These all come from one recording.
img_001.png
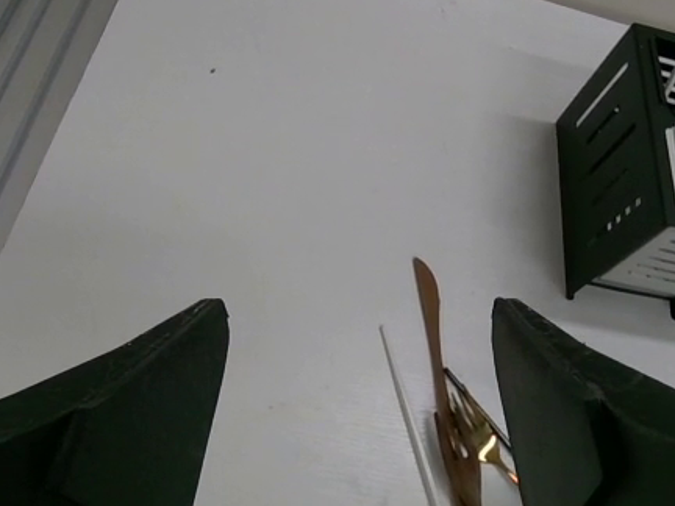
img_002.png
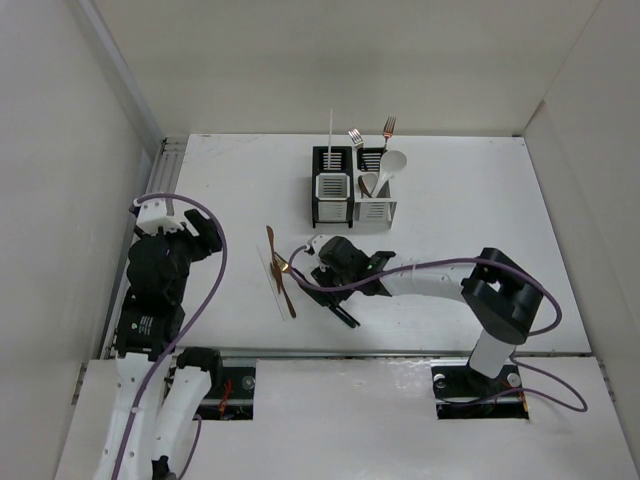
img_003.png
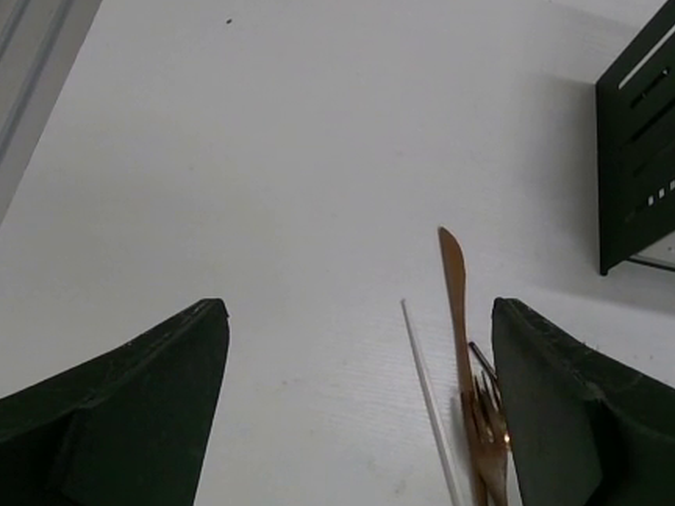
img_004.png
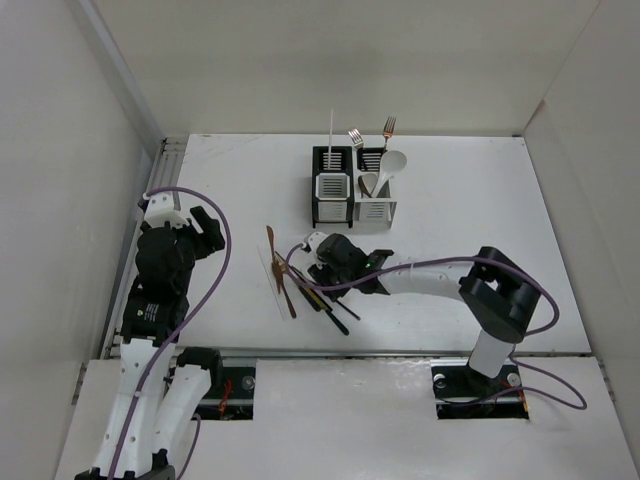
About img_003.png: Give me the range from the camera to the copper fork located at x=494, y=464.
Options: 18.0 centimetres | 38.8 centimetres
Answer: 38.8 centimetres
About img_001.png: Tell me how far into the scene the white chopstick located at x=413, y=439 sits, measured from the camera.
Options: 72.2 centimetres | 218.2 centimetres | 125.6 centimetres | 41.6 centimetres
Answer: 41.6 centimetres
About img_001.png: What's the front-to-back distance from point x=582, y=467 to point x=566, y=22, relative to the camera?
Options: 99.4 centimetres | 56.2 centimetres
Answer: 56.2 centimetres
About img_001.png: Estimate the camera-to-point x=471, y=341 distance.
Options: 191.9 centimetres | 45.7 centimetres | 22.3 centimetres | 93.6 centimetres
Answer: 45.7 centimetres
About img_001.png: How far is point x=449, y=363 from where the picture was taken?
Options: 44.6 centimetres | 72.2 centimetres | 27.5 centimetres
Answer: 44.6 centimetres
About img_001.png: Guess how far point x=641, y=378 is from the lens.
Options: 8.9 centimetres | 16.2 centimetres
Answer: 8.9 centimetres
